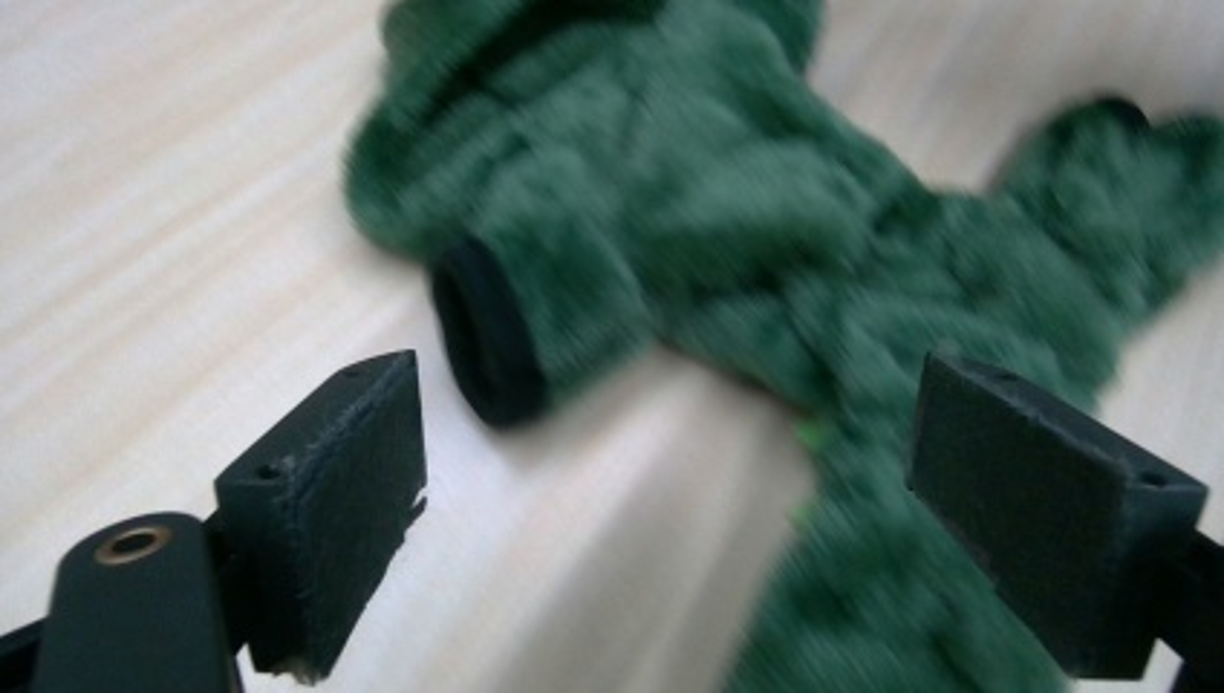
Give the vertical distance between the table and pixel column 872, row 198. About 3.8cm
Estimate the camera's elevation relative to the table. About 16.2cm
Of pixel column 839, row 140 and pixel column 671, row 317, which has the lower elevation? Pixel column 671, row 317
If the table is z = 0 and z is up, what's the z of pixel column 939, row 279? About 2.9cm
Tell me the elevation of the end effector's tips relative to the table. About 5.9cm
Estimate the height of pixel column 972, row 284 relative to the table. About 2.9cm
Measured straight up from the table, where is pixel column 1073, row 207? About 2.2cm
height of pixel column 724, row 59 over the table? About 5.3cm
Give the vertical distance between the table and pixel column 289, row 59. About 0.0cm
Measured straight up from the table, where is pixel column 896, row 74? About 0.0cm
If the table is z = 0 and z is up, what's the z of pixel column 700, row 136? About 4.7cm
